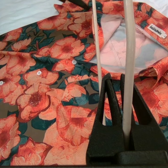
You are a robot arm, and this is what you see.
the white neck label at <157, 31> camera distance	13 inches
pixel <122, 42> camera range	15 inches
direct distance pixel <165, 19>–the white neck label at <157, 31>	1 inch
